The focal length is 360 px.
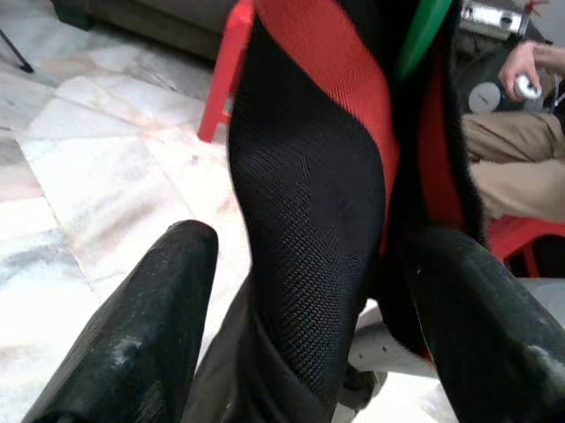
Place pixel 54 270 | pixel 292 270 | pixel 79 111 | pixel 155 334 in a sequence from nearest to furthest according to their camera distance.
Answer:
pixel 155 334
pixel 292 270
pixel 54 270
pixel 79 111

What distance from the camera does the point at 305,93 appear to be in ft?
0.270

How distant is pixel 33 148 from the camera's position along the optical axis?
0.959 m

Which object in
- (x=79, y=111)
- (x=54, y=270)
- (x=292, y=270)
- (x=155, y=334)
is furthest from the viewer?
(x=79, y=111)

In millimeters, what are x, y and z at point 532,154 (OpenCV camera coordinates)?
(648, -152, 929)

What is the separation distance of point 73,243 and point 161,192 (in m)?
0.258

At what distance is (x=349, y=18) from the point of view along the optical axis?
0.264 ft

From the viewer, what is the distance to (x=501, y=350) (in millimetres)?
60

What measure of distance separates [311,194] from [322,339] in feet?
0.107

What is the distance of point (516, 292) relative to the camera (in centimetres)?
6.4

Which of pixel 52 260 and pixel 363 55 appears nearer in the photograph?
pixel 363 55

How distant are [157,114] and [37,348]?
0.764m

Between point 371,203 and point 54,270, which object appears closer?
point 371,203

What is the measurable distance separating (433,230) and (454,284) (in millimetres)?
18

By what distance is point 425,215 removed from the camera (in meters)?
0.104

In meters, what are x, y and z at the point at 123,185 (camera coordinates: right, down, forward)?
(-0.449, -0.074, 0.977)

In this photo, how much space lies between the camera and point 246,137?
0.266 feet

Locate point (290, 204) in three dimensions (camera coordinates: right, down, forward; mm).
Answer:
(1, -2, 81)

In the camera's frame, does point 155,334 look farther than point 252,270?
No

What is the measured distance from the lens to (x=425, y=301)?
0.085m

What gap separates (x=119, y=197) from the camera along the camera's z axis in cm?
95.2

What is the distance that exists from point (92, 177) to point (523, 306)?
1071 millimetres

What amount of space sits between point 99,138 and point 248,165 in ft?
3.688
